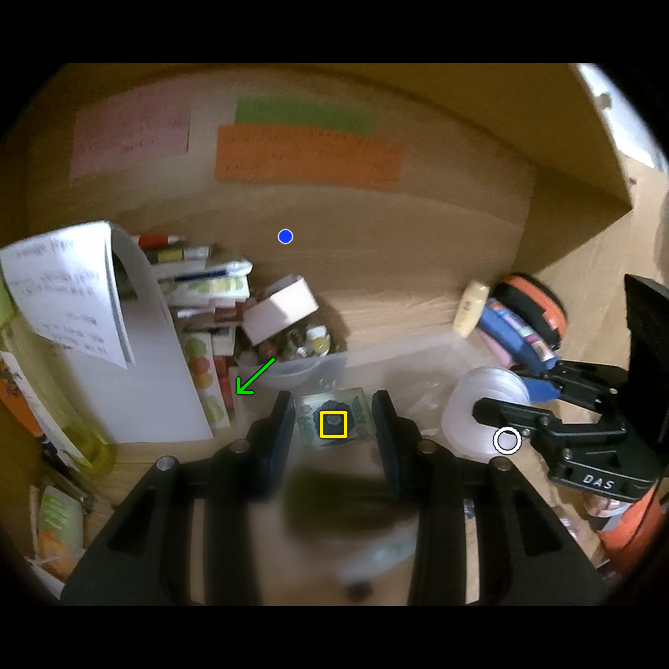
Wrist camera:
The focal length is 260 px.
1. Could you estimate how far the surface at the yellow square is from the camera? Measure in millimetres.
113
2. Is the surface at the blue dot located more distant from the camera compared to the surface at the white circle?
Yes.
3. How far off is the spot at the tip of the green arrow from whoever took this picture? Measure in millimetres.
177
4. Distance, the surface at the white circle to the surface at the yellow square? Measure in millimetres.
130
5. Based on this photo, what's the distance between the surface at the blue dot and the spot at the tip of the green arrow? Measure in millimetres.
176
